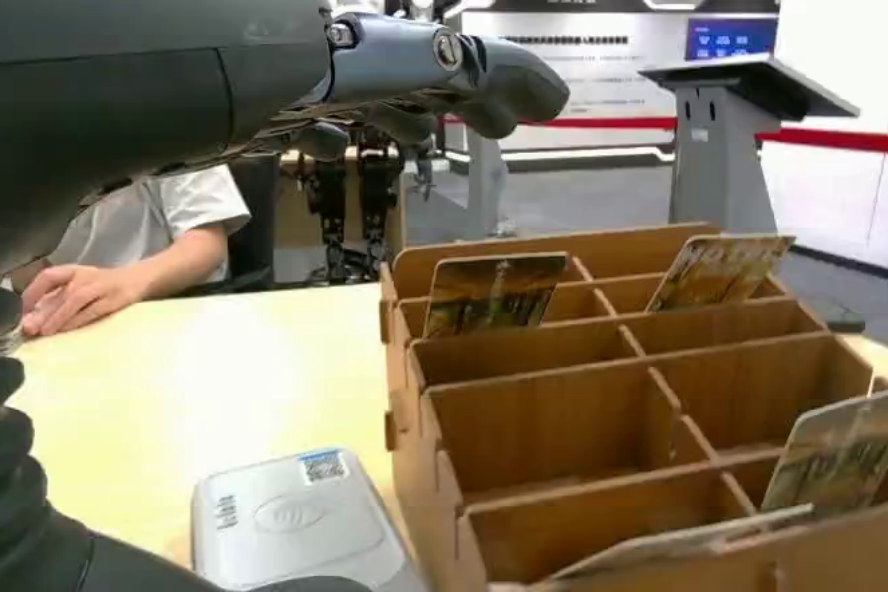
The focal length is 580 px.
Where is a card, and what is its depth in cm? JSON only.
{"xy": [490, 293], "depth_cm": 23.1}
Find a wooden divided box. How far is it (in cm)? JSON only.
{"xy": [588, 427], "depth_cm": 24.1}
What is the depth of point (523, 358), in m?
0.250
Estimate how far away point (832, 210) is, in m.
2.551
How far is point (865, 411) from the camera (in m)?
0.185
